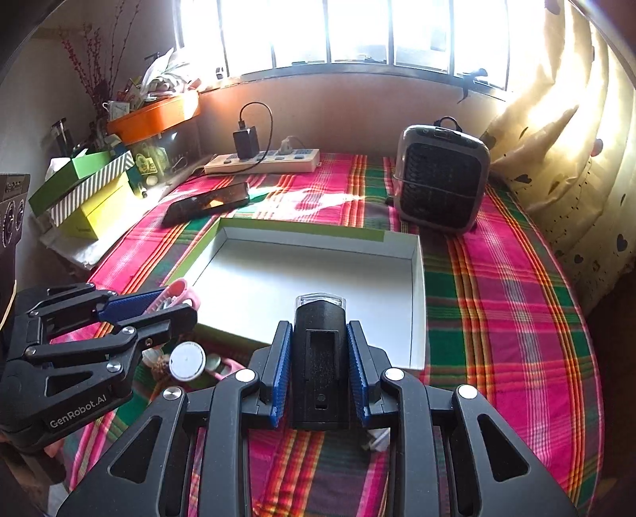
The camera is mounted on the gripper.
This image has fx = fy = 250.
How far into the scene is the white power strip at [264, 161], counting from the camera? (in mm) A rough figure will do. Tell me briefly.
456 millimetres, roughly.
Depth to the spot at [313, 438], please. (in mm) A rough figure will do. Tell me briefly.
Depth: 148 millimetres.
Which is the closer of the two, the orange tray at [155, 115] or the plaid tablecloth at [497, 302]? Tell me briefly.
Closer: the plaid tablecloth
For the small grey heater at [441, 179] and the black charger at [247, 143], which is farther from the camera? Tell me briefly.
The black charger lies farther out.
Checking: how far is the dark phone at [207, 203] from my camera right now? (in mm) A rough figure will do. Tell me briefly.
Depth: 377 millimetres.
